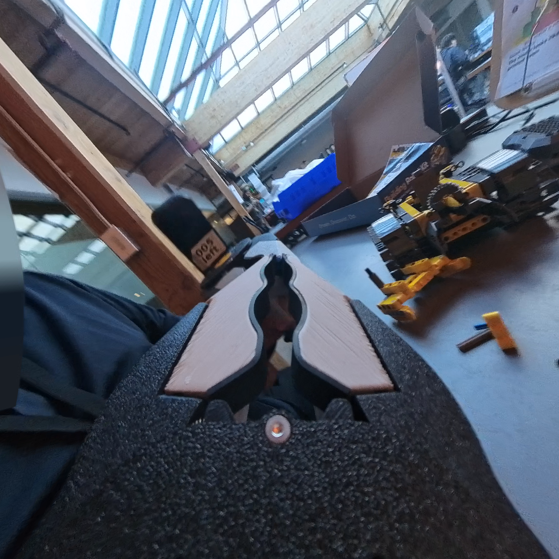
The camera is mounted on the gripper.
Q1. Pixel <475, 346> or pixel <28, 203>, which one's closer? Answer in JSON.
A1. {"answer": "pixel <475, 346>"}

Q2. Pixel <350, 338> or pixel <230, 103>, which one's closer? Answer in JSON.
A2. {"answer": "pixel <350, 338>"}

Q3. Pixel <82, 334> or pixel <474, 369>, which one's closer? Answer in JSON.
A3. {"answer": "pixel <474, 369>"}

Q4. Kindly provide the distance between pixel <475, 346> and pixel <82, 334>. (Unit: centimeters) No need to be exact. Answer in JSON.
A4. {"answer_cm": 36}

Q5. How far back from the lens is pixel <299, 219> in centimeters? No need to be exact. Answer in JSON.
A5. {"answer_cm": 87}

